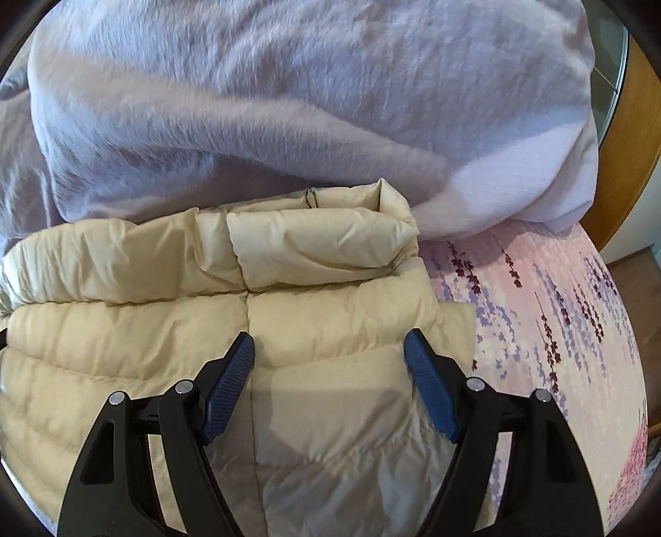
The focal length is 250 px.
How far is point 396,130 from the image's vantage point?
12.4 cm

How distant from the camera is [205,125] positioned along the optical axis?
96mm

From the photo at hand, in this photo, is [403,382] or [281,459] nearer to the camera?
[281,459]

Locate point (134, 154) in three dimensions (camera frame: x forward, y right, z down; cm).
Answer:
(9.9, -11.0, -6.4)

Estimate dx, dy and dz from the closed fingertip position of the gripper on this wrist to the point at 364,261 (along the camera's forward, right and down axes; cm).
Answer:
(0.1, 1.7, -4.0)

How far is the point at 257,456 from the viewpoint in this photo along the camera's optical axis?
0.088 meters

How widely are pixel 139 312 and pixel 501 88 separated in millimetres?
265

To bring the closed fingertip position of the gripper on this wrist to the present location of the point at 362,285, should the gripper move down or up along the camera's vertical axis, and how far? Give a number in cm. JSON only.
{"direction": "up", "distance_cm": 2.7}

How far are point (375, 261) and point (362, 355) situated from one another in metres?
0.049

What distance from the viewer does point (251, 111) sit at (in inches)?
3.93

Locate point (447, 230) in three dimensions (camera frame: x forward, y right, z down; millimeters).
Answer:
(162, 82, -27)

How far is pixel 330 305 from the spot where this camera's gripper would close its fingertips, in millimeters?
18

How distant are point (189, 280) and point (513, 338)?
0.233m

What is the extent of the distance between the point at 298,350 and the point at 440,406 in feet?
0.238

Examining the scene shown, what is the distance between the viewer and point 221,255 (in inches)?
4.90

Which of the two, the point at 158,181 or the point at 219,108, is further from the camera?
the point at 158,181

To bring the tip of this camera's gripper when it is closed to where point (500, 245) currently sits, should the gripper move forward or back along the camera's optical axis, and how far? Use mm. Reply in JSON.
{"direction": "forward", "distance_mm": 79}

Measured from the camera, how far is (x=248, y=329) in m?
0.128

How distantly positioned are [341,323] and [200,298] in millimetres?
86

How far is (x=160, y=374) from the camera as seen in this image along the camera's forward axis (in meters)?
0.107

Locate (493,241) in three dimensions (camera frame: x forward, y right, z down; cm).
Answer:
(21.1, 16.1, -2.7)

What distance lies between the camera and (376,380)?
0.362 feet

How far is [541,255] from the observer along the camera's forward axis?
20.1cm

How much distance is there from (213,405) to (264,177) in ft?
0.386
